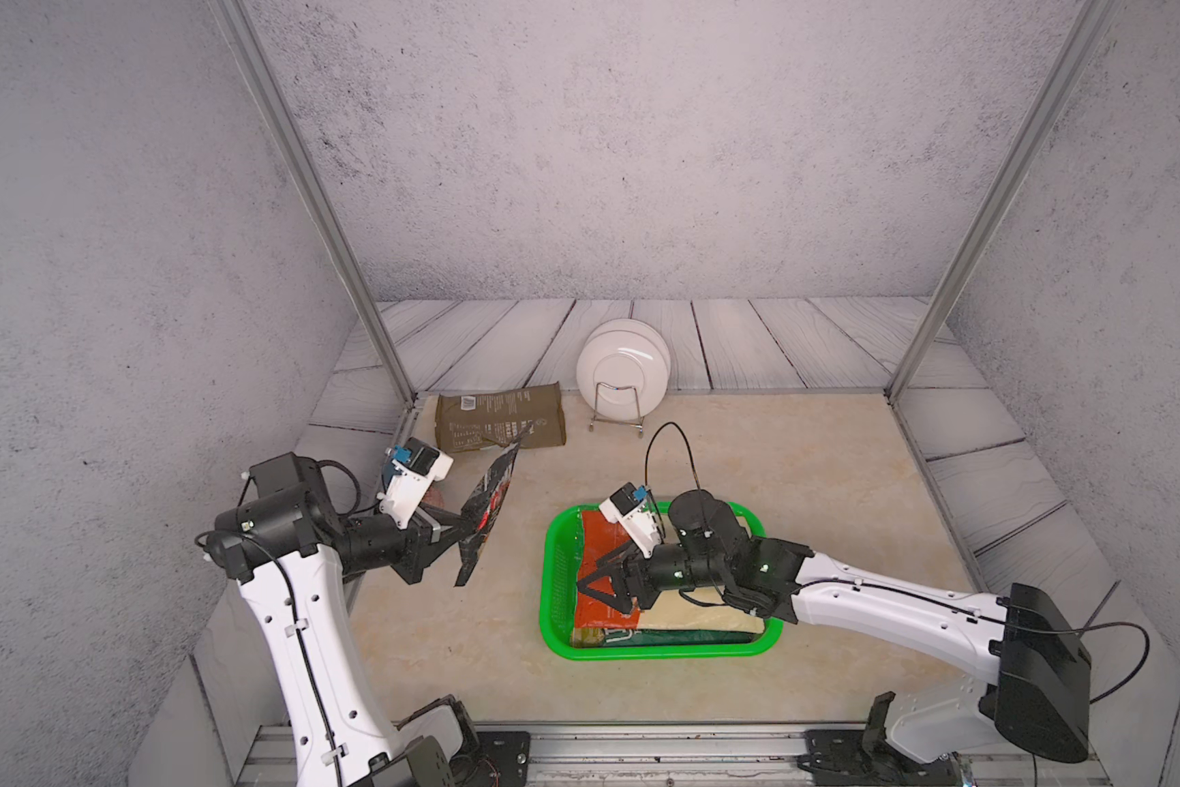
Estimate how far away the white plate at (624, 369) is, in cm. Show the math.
Actual size ≈ 20.5 cm
Opposite edges: (577, 358), (670, 380)
Apparent size = √((670 - 577)² + (380 - 358)²) = 96 px
Focal length ≈ 520 px
Depth = focal length × actual size / apparent size = 520 × 20.5 / 96 = 111.0 cm
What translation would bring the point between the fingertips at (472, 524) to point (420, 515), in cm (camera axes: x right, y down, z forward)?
-3.2, -2.5, -8.3
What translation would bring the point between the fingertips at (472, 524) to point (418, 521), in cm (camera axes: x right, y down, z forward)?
-2.8, -2.1, -9.7
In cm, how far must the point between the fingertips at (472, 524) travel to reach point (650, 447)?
24.3
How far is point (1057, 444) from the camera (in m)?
0.813
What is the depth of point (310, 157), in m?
0.861
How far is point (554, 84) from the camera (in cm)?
79.1
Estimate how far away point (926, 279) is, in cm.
104.5
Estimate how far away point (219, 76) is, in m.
0.704
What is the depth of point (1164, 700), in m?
0.649
